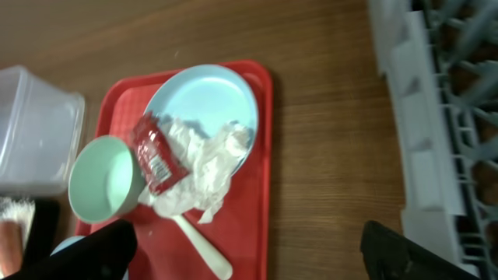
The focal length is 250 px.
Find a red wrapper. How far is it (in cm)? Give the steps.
Location: (163, 170)
Edges: (138, 162), (168, 144)
Apparent span = sqrt((168 - 138)^2 + (162 - 144)^2) = 35 px
Actual span: about 4.7 cm
Distance = focal length * actual span / apparent span = 250 * 4.7 / 35 = 33.6 cm
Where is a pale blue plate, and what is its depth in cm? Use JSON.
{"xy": [205, 96], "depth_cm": 37.2}
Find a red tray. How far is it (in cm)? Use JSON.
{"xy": [166, 260], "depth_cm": 32.9}
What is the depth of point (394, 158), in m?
0.27
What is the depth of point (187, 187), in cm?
31.2
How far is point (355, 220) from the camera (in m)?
0.27
